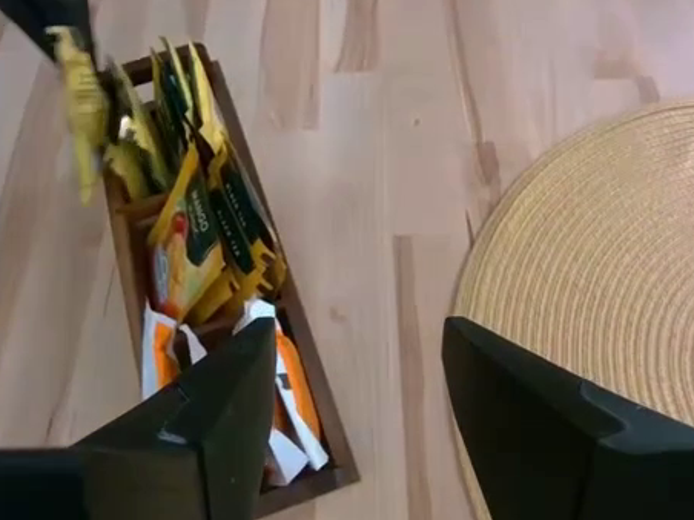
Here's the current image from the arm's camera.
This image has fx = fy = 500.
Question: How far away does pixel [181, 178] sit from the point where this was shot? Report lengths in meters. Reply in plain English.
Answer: In camera coordinates, pixel [181, 178] has a depth of 0.229 m.

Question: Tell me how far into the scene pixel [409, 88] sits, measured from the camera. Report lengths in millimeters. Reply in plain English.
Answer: In camera coordinates, pixel [409, 88] has a depth of 338 mm.

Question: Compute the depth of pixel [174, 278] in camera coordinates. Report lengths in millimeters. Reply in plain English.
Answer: From where the picture was taken, pixel [174, 278] is about 219 mm away.

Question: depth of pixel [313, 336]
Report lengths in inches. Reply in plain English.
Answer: Measured from the camera, pixel [313, 336] is 10.6 in away.

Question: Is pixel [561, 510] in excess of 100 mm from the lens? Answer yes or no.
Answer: No.

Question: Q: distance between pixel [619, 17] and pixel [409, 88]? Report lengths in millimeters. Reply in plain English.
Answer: Going straight from pixel [619, 17] to pixel [409, 88] covers 159 mm.

